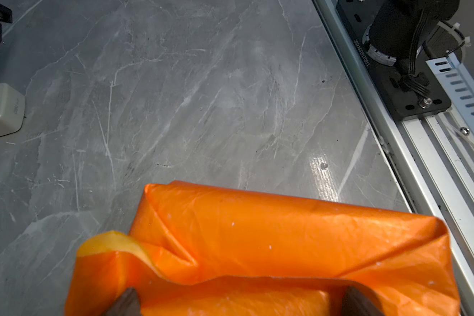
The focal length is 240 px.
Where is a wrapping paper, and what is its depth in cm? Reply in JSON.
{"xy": [239, 265], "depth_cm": 10.5}
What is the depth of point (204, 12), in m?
0.357
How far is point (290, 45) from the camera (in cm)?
32.9
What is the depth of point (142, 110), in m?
0.289
